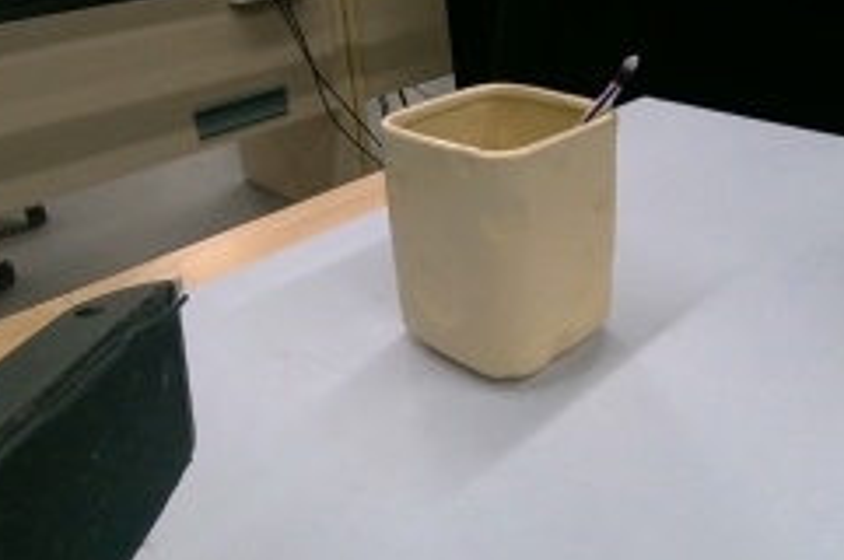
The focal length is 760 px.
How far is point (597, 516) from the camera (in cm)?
26.7
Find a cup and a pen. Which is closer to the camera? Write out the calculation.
Cup: at (499, 176), depth ≈ 28.2 cm
Pen: at (607, 103), depth ≈ 31.9 cm
Compare the depths: 28.2 < 31.9
Answer: cup
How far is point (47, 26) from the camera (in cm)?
127.3
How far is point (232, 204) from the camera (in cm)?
212.6
